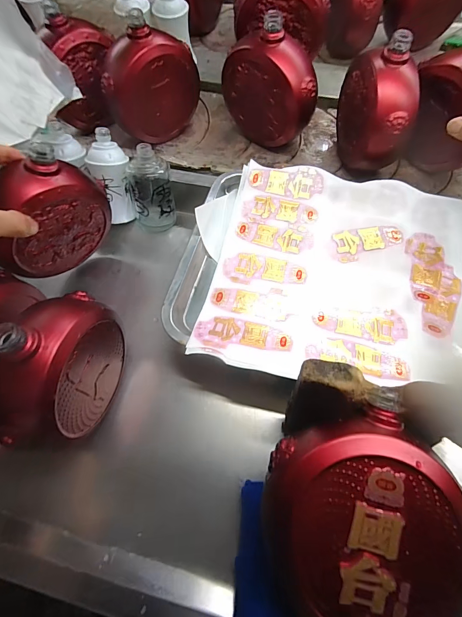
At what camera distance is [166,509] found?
0.336 m

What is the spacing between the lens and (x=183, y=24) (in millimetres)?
516

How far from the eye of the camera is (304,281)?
368mm

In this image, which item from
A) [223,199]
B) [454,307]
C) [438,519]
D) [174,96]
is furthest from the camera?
[174,96]

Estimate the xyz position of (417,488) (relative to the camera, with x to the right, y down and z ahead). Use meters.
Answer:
(0.120, 0.115, 0.210)

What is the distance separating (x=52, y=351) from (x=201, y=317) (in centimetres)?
13.9

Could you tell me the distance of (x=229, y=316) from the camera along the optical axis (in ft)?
1.130

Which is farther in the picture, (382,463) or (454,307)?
(454,307)

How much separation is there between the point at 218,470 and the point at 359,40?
68.7 cm

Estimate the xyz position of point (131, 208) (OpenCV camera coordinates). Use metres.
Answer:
(-0.145, -0.148, 0.476)

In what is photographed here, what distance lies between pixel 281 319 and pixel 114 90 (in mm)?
373

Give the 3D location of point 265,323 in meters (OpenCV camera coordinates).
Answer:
(0.037, 0.015, 0.341)

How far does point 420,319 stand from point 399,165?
10.58 inches

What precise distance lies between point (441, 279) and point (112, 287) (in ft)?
1.344

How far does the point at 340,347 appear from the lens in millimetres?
320

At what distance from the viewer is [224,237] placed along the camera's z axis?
0.395 m

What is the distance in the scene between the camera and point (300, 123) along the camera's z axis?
0.439 m

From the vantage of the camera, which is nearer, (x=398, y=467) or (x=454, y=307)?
(x=398, y=467)

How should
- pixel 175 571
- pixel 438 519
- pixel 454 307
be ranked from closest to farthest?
pixel 438 519
pixel 175 571
pixel 454 307

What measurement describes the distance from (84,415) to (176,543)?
0.150 meters

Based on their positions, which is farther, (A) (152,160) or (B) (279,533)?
(A) (152,160)

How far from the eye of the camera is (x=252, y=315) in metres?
0.347

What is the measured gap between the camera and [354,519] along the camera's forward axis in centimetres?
21.1
